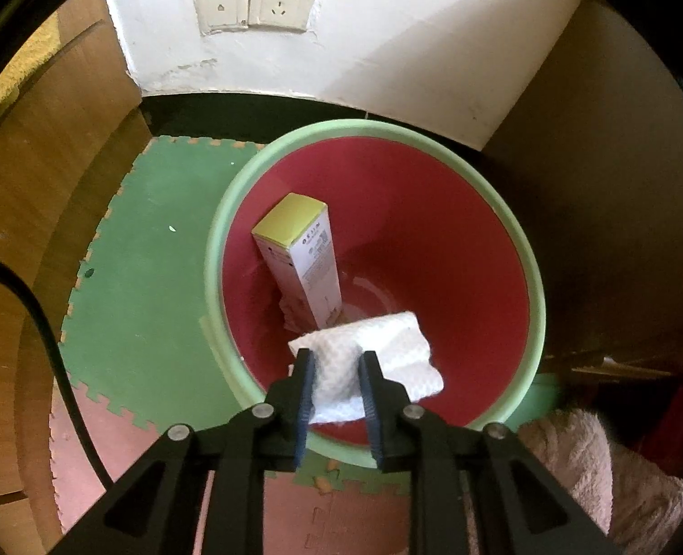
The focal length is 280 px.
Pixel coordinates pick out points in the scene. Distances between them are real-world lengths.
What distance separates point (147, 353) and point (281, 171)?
0.36 metres

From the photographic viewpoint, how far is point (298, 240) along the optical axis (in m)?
0.20

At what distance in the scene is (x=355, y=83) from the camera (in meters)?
0.35

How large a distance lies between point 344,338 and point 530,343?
0.14 metres

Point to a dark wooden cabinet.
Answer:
[616, 204]

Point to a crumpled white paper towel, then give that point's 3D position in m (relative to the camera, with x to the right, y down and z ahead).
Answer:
(338, 373), at (-0.001, 0.044, 0.121)

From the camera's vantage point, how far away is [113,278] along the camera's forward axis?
1.211ft

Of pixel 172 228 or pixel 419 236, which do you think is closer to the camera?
pixel 419 236

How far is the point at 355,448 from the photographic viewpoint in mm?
130

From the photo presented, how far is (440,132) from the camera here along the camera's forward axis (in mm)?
397

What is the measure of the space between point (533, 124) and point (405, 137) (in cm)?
21.7

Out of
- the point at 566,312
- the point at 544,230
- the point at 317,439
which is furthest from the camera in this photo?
the point at 544,230

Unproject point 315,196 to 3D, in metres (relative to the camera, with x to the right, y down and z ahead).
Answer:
(-0.024, -0.076, 0.251)

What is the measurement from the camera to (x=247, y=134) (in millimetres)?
475

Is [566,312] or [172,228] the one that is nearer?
[566,312]

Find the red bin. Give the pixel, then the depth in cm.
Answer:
(436,149), 20.5 cm

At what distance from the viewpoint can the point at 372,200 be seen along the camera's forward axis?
0.28 meters

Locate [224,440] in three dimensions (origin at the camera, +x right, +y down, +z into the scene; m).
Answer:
(-0.035, 0.049, 0.068)

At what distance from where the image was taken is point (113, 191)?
1.334 ft

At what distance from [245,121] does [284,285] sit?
38.2 centimetres
